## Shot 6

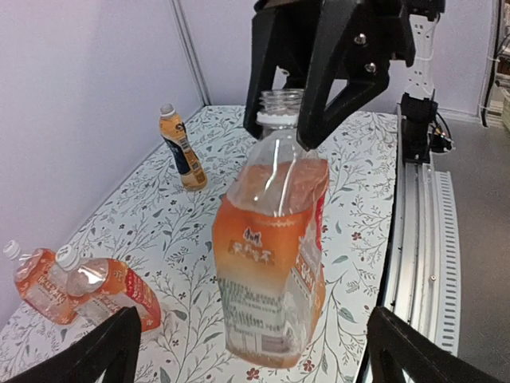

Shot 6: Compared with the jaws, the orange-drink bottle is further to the left in the image.
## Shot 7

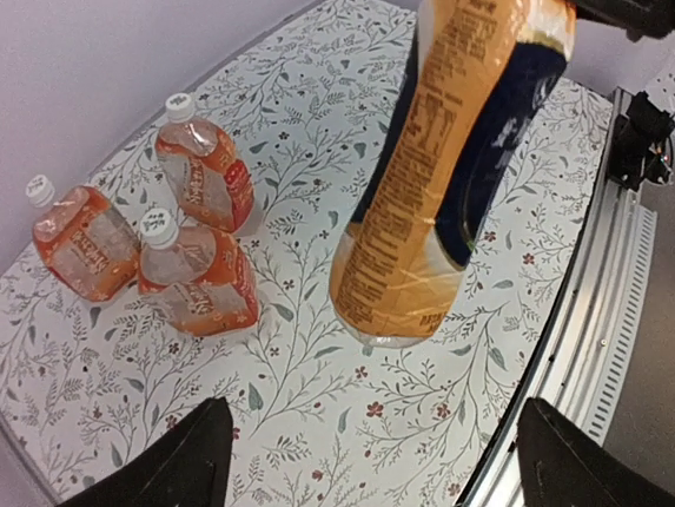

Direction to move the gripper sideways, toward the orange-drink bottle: left.
